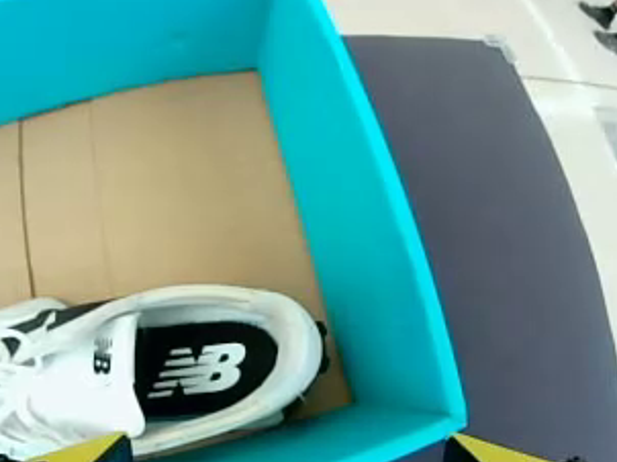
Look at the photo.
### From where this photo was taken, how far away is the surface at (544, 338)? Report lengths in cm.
35.5cm

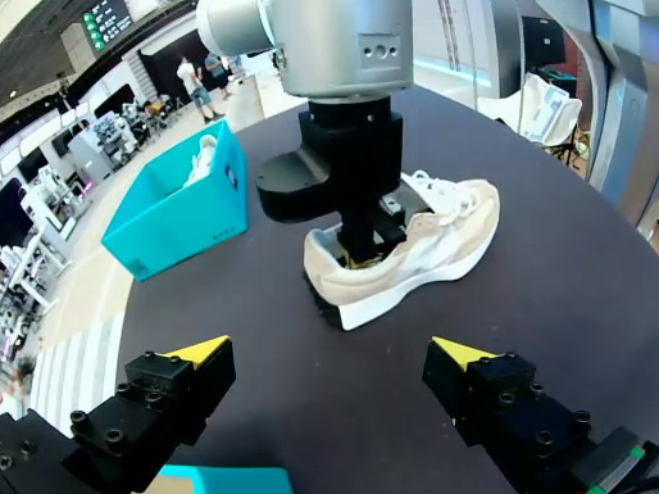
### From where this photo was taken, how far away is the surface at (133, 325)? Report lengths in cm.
42.5cm

